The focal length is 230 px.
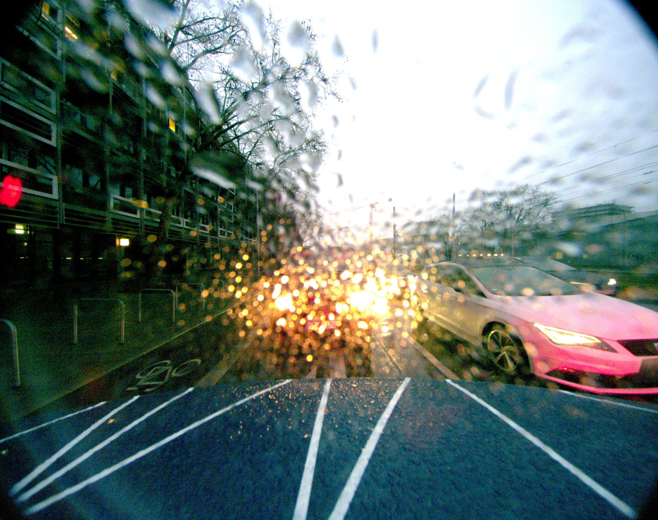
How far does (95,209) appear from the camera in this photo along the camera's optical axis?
13878 mm

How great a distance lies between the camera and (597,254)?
3545 cm

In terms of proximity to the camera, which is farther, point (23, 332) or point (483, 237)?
point (483, 237)

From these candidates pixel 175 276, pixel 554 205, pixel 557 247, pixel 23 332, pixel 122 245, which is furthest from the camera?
pixel 554 205

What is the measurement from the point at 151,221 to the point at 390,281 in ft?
58.5

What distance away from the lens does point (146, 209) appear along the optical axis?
54.5 ft

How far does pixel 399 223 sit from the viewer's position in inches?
1416

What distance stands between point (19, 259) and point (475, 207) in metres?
69.7

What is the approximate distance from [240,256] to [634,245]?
5686cm

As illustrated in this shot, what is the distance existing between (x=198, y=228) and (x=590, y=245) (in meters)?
55.9

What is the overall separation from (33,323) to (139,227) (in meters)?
11.9

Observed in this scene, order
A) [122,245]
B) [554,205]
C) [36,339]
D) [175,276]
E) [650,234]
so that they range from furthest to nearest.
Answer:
[554,205] > [650,234] > [175,276] > [122,245] > [36,339]

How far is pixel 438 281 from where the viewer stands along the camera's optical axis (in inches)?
191

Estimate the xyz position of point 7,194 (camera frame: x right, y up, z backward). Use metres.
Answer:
(-12.89, 2.71, -9.23)

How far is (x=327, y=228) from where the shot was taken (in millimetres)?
62302

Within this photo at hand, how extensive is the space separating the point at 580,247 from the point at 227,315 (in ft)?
177

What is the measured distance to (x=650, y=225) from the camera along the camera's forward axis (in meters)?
29.4

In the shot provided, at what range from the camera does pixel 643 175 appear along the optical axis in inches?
560

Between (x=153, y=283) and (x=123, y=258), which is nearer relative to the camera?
(x=153, y=283)

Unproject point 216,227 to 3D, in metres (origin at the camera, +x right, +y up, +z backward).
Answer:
(-15.19, 4.69, -30.91)

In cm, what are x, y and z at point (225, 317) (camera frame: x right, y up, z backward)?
(-335, -173, -736)

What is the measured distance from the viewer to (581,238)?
3775 cm
